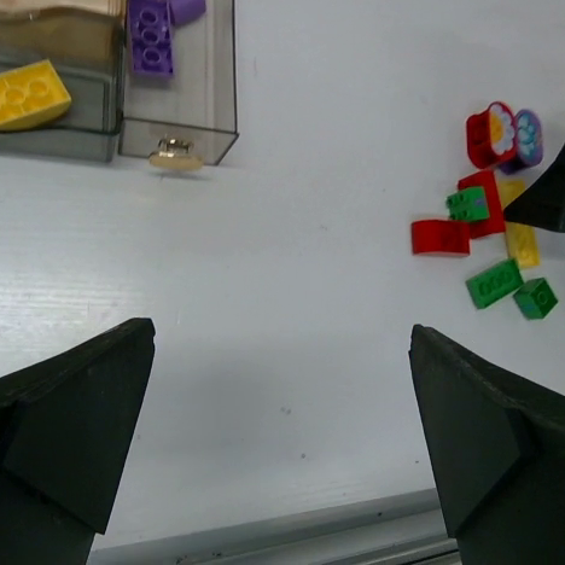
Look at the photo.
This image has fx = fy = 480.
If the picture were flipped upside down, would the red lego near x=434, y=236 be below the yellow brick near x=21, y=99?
no
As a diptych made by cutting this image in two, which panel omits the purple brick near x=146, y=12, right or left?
right
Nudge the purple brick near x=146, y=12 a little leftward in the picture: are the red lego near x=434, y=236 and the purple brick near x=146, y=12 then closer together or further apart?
further apart
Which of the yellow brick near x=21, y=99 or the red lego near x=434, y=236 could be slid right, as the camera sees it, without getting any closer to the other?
the red lego
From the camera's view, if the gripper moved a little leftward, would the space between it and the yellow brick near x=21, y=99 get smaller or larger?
smaller
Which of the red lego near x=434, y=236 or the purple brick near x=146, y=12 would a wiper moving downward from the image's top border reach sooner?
the purple brick
